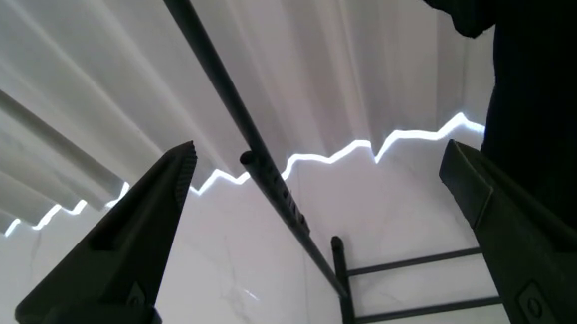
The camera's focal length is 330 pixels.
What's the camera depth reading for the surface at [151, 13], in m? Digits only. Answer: 0.814
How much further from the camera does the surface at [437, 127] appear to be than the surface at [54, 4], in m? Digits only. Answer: 0.412
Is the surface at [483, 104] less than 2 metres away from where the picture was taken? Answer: yes
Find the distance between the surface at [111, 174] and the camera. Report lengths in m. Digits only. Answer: 1.430
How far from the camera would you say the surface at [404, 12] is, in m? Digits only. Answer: 0.869
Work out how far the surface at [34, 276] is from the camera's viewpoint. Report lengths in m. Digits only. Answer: 1.374
